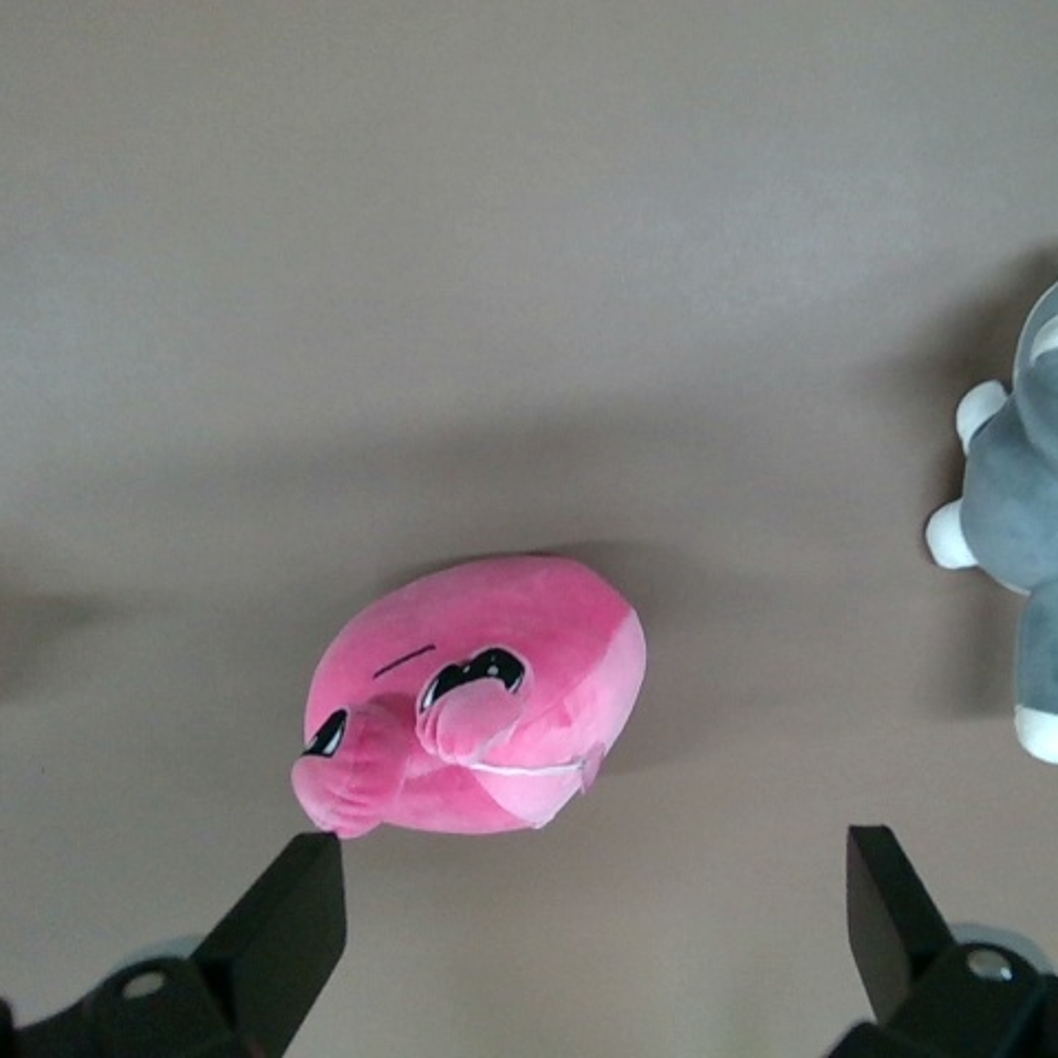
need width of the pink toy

16.4 centimeters

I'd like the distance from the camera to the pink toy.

Looks like 34.3 centimeters.

